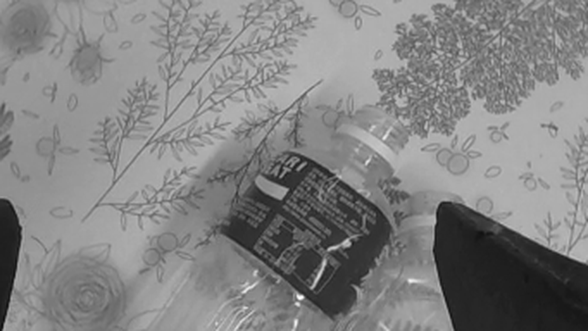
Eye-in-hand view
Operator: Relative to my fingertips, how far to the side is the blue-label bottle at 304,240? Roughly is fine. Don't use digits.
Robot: right: three centimetres
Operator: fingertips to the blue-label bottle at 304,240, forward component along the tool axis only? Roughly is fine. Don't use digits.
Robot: six centimetres
